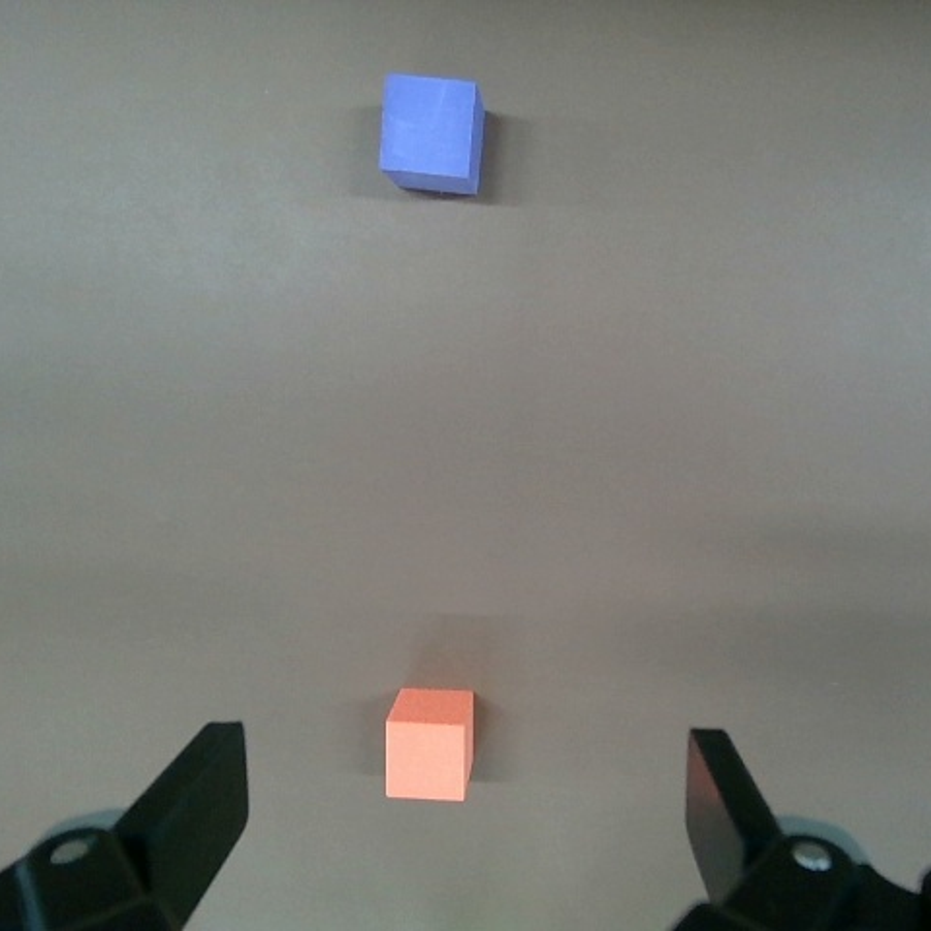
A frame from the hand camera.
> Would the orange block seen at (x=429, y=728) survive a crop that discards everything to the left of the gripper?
no
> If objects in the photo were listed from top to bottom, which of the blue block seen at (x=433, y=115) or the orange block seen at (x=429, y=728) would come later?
the orange block
